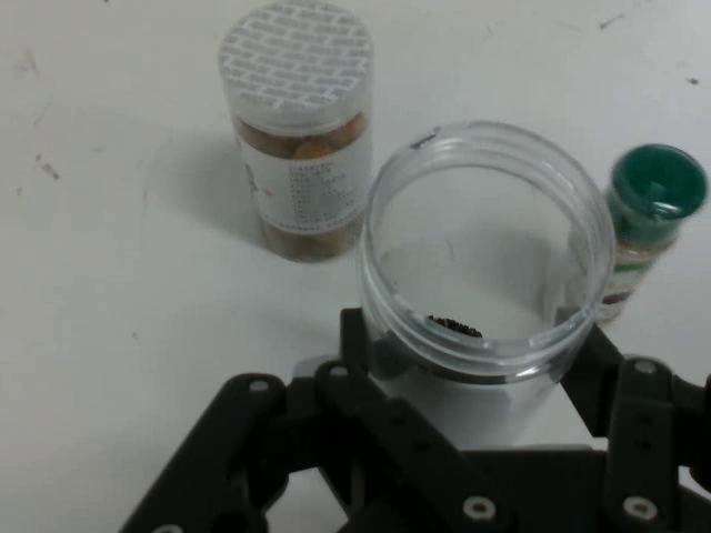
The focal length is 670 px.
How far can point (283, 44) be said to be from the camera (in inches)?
11.08

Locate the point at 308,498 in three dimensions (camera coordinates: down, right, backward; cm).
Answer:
(10.6, -2.2, -30.7)

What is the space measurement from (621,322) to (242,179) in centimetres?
22.3

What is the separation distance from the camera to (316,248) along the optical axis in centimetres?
35.3

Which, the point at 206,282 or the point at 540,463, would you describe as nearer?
the point at 540,463

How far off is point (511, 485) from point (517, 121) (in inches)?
13.23

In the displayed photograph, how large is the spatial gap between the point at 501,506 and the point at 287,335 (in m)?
0.258

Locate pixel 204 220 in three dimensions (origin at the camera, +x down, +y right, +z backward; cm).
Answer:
(-2.6, -8.6, -38.1)

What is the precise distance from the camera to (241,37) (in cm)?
28.3

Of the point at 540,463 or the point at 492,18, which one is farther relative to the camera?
the point at 492,18

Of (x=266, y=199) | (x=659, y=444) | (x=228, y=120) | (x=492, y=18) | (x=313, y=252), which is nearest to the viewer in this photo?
(x=659, y=444)

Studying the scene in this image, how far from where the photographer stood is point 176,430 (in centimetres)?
32.2

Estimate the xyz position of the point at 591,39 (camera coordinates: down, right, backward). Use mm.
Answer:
(-150, 155, -449)

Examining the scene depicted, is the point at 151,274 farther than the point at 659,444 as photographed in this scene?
Yes

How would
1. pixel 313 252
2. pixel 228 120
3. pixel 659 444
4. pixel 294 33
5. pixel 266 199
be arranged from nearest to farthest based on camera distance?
pixel 659 444, pixel 294 33, pixel 266 199, pixel 313 252, pixel 228 120

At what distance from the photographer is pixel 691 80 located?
430 millimetres

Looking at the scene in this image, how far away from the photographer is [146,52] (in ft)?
1.465

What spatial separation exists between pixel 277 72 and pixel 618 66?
26.3 cm

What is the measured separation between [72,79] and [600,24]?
34.9 centimetres

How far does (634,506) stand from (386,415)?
0.139 feet

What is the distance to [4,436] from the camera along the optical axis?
0.322 m

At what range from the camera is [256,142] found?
0.939 feet

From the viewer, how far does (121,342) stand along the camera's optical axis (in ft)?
1.130
